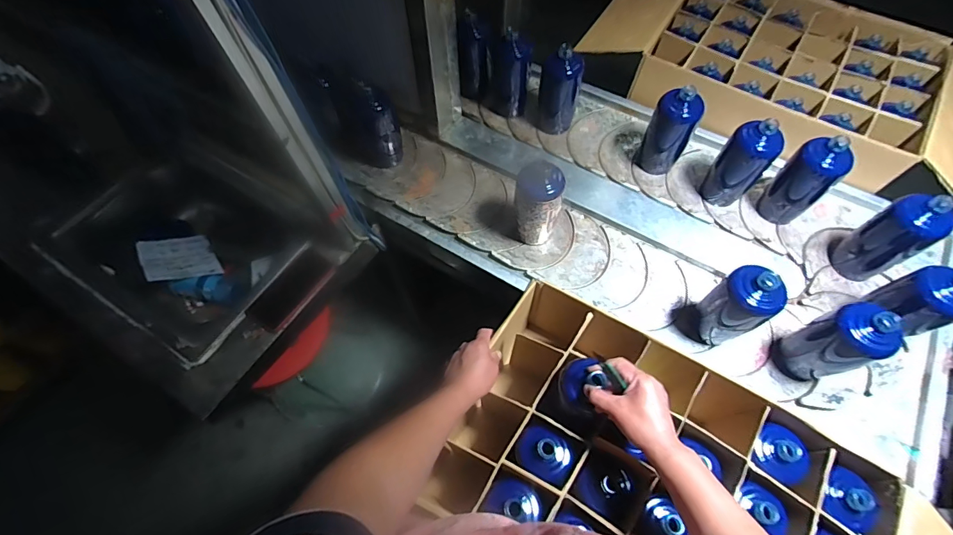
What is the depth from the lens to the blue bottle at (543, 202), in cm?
77.9
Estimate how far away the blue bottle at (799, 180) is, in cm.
80.0
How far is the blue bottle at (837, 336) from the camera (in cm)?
65.9
